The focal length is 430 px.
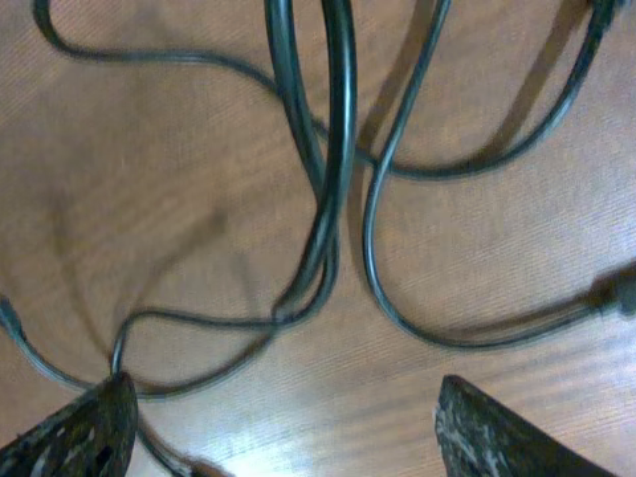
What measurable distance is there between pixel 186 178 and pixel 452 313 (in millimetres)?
158

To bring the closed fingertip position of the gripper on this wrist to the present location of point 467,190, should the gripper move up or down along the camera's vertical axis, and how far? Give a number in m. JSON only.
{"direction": "up", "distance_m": 0.058}

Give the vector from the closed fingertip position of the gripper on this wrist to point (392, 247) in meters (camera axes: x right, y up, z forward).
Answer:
(0.045, 0.030, 0.128)

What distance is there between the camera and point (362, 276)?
229 mm

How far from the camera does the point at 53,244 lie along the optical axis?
257mm

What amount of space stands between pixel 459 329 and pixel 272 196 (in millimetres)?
119

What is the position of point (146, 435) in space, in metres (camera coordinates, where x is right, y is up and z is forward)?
(-0.114, -0.131, 0.278)

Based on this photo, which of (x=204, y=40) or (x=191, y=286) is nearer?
(x=204, y=40)

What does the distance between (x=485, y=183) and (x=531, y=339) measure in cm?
8.2

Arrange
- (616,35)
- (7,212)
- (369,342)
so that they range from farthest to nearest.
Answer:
(7,212) → (369,342) → (616,35)

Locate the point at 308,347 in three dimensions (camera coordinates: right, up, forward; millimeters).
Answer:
(-6, -62, 243)

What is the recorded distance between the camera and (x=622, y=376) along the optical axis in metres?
0.218

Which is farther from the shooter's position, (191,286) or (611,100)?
(191,286)

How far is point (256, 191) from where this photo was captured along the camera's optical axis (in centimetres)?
22.8

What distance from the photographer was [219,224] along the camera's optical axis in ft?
0.773

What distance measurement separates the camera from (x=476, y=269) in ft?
0.715

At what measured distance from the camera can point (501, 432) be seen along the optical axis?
0.070 metres

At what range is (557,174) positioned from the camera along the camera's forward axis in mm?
203

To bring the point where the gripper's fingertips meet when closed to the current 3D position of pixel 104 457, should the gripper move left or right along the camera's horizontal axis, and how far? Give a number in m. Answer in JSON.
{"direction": "left", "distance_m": 0.033}

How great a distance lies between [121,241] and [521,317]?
0.731 ft

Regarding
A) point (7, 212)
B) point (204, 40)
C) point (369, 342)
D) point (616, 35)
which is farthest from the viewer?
point (7, 212)

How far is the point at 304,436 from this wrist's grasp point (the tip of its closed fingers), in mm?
183

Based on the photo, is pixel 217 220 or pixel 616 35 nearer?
pixel 616 35

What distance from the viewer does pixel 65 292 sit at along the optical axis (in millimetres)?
264

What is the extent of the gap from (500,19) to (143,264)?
222mm

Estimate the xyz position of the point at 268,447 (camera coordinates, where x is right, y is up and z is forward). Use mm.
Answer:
(-31, -129, 263)

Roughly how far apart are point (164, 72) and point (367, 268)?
148mm
